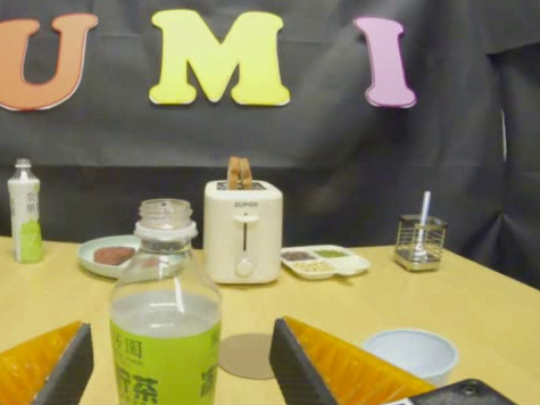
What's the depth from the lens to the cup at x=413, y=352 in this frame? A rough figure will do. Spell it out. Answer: twenty-four centimetres
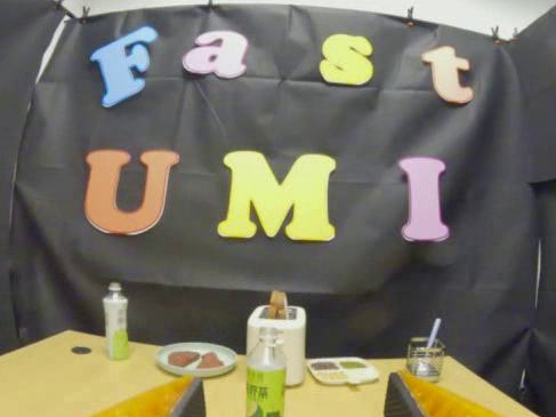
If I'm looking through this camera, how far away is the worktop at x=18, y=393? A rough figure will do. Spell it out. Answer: forty-six centimetres
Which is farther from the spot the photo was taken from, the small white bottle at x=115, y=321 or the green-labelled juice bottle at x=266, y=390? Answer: the small white bottle
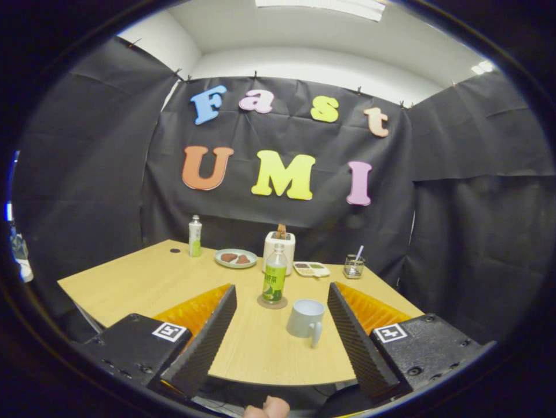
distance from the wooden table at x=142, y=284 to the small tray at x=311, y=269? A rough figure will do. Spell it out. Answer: seventy centimetres
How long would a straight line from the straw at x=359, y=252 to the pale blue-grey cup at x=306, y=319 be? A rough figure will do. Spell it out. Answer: fifty-nine centimetres
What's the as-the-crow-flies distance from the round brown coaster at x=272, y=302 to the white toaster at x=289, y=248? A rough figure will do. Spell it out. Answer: twenty-eight centimetres
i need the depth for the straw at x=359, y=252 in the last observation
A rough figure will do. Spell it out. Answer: eighty-two centimetres
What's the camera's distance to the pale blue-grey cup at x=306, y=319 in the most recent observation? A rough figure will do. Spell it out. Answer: thirty-four centimetres
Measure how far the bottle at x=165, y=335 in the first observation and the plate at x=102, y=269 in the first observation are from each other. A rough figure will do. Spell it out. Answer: forty-four centimetres
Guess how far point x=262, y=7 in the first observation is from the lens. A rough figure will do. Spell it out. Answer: eighty-five centimetres
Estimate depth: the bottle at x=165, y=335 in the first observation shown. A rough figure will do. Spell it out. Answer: sixteen centimetres
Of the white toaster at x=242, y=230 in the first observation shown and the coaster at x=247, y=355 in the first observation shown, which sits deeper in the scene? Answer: the white toaster
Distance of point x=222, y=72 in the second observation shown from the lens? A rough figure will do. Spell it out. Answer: one hundred nineteen centimetres
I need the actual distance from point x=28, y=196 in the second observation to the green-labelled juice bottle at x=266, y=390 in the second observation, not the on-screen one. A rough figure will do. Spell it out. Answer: one hundred four centimetres
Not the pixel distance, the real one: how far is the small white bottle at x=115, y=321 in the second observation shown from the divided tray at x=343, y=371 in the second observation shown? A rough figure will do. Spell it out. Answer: fifty-six centimetres
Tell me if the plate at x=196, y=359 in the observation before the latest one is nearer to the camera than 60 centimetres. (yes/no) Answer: no
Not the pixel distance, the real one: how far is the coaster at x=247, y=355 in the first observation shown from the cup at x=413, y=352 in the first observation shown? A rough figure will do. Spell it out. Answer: nineteen centimetres
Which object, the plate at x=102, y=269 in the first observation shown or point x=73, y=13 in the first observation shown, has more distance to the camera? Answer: point x=73, y=13 in the first observation shown
